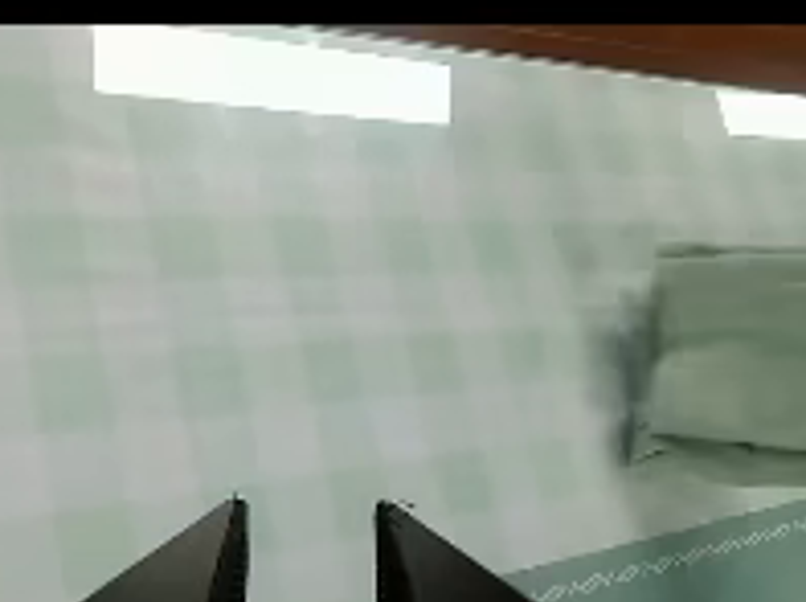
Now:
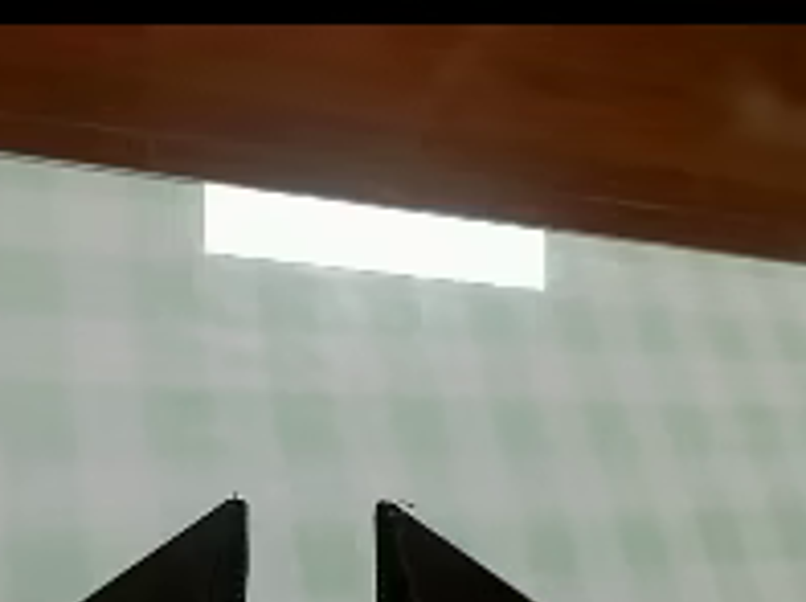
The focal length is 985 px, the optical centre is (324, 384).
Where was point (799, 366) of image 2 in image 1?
[685, 183]
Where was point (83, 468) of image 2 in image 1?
out of view
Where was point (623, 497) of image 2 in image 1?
[509, 316]
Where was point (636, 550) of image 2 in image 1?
[521, 368]
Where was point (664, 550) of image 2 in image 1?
[549, 367]
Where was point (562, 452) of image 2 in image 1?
[448, 273]
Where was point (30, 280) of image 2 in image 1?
out of view
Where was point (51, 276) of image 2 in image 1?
out of view
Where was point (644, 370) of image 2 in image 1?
[531, 189]
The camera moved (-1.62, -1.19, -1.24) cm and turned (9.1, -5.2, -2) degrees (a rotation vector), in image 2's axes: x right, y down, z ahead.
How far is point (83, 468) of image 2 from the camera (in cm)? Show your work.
In image 1: out of view, so can't triangulate
Estimated depth ≈ 48.9 cm
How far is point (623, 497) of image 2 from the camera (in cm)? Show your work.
In image 1: (509, 316)
Lens distortion: small
Without the rotation = (509, 316) rotated by (-9.1, 5.2, 2) degrees = (604, 481)
Disparity in x = 604 - 623 = -19 px
Pixels from centre = 604 - 324 = 280 px
Depth = (focal length × move right - pixels from centre × move ahead) / disparity = (985 × (-1.62) - 280 × (-1.24)) / (-19) = (-1595.7 - (-347.2)) / (-19) = -1248.5 / (-19) = 65.7 cm
